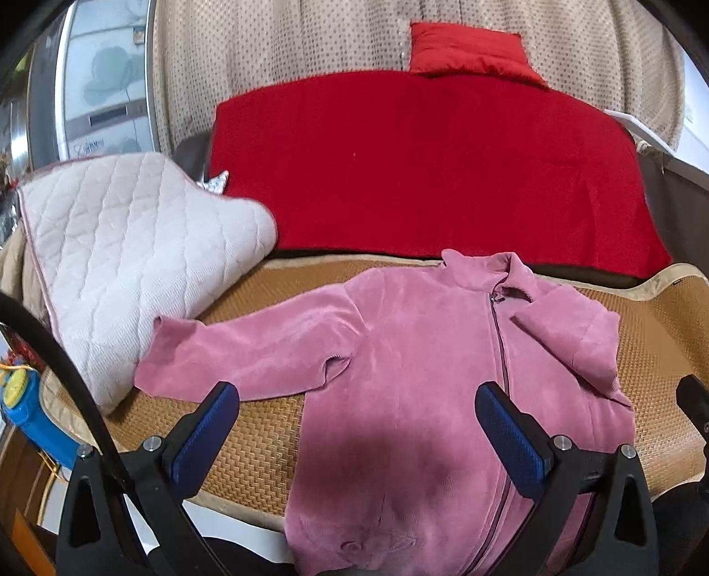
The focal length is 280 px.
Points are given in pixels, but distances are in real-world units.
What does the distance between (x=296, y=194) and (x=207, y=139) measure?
1.930 feet

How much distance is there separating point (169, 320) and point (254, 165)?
531 mm

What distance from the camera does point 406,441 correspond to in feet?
0.782

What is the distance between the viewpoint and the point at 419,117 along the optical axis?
0.601 m

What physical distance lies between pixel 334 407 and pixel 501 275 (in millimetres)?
353

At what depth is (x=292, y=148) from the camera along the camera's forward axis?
0.675 metres

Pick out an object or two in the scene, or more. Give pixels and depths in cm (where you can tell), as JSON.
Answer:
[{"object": "pink zip-up corduroy jacket", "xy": [402, 362], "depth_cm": 32.0}, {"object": "red cushion", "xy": [469, 50]}, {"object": "red blanket", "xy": [424, 164], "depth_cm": 60.1}, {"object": "white quilted pillow", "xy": [129, 263], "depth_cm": 42.8}, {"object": "woven bamboo mat", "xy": [651, 346]}]

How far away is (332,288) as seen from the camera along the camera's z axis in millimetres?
410

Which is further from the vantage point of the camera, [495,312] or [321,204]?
[321,204]

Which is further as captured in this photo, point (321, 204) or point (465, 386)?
point (321, 204)

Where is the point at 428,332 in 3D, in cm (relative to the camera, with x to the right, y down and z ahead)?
(9.8, 5.9, 36.0)

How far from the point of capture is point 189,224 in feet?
1.802

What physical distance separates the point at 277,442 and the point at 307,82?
0.898m

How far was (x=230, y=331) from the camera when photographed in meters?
0.396

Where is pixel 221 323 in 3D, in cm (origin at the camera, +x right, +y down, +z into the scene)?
(-21.6, 5.6, 41.5)

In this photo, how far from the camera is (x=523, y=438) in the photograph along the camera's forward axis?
0.066 metres

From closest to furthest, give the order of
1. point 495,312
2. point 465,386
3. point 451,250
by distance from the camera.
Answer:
point 465,386 < point 495,312 < point 451,250

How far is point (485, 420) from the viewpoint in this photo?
9.6 cm
